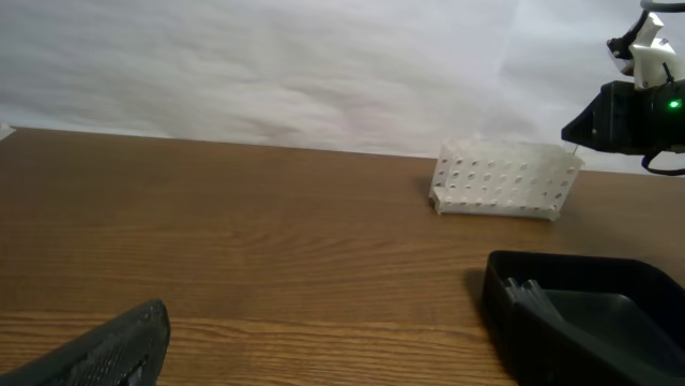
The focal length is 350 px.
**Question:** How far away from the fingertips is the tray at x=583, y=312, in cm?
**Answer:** Around 35 centimetres to the tray at x=583, y=312.

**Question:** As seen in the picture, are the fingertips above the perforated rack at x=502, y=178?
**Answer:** No.

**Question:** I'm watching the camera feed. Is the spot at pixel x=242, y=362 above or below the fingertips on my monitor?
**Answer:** In the shot, the spot at pixel x=242, y=362 is below the fingertips.

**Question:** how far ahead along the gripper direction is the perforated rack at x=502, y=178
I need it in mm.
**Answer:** The perforated rack at x=502, y=178: 357 millimetres.

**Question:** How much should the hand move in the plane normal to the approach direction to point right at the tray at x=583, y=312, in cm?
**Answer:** Shift 24 centimetres to the right and 18 centimetres down.

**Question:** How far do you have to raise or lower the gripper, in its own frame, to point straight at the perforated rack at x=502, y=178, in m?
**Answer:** It's 0.11 metres down.

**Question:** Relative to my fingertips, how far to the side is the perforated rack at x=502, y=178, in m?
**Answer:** My estimate is 0.21 metres to the right.

